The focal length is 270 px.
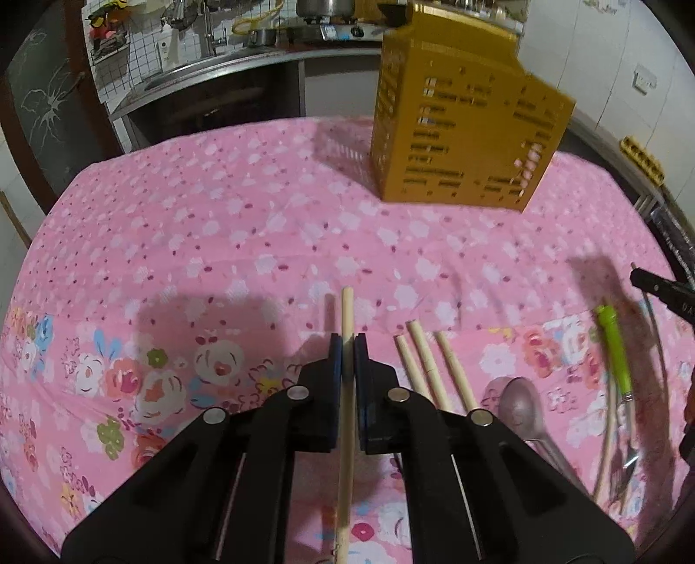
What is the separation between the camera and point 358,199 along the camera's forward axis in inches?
8.21

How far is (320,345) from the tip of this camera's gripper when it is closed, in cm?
1.8

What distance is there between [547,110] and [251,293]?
9.96 inches

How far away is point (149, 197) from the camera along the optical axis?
0.208 m

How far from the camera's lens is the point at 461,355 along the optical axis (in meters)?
0.141

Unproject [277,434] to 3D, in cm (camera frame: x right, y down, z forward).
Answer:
(-1.8, 4.0, 5.7)

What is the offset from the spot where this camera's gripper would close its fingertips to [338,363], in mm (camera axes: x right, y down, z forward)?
(-3, -2, -34)

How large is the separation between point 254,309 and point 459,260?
0.464 ft

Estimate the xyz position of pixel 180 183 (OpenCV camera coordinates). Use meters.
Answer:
(-0.166, -0.092, 0.218)

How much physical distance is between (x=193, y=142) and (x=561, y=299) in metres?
0.424

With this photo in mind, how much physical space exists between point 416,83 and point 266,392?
0.644 feet

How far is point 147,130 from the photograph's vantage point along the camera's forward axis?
23.05 inches

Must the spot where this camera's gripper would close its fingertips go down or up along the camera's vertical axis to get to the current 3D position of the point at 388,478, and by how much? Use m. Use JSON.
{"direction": "down", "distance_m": 0.064}

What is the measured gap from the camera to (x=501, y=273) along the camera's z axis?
0.175m

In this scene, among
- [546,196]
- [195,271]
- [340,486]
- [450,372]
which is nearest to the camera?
[340,486]

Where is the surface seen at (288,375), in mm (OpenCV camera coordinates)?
(-31, 52, 131)

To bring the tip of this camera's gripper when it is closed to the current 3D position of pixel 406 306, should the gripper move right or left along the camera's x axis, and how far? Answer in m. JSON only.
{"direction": "right", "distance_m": 0.036}

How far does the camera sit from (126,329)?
0.437 ft

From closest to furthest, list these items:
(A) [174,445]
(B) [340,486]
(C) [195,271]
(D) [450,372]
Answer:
(A) [174,445], (B) [340,486], (D) [450,372], (C) [195,271]

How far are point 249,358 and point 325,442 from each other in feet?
0.284

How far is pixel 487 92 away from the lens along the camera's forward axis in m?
0.128

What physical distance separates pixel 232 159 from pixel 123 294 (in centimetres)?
17.0

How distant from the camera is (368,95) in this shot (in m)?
0.942

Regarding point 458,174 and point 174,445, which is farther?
point 458,174

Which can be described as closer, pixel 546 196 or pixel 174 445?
pixel 174 445

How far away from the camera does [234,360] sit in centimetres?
13.3

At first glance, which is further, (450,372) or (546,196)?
(546,196)
